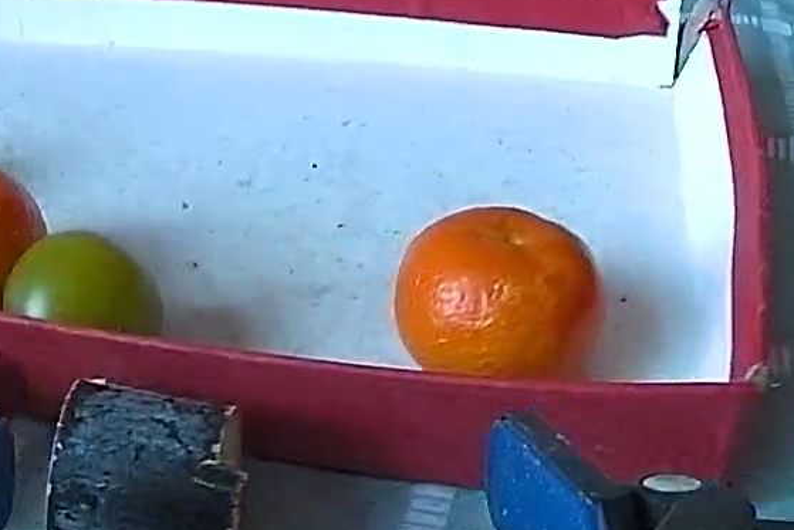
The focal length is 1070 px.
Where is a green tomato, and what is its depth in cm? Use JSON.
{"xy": [68, 277], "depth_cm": 22.2}
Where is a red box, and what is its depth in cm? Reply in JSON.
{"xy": [132, 84], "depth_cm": 35.9}
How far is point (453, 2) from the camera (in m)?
0.351
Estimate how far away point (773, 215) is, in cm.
27.8
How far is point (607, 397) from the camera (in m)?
0.181
